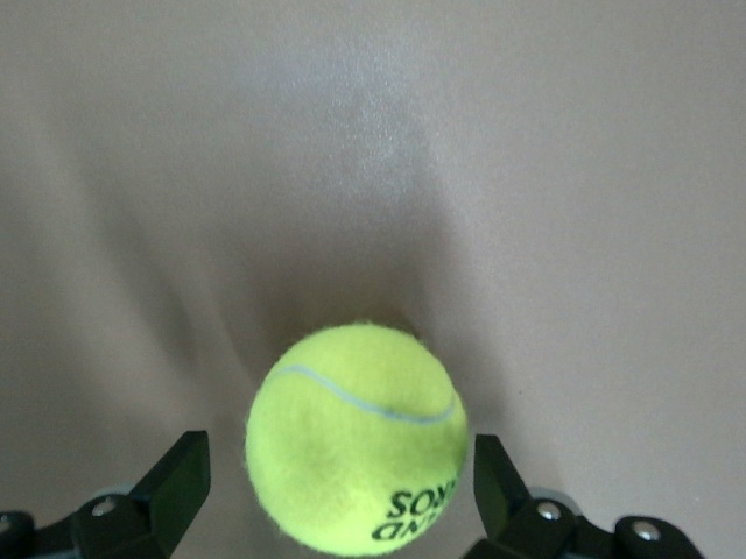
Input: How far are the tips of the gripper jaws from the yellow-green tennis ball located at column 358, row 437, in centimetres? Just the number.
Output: 6.2
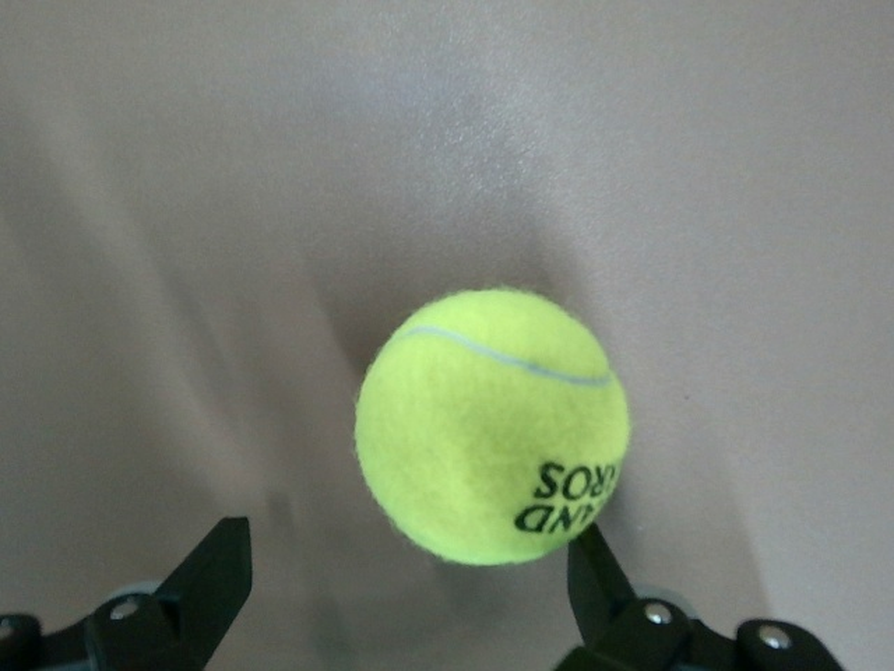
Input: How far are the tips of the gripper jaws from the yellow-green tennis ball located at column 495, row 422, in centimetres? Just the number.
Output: 8.0
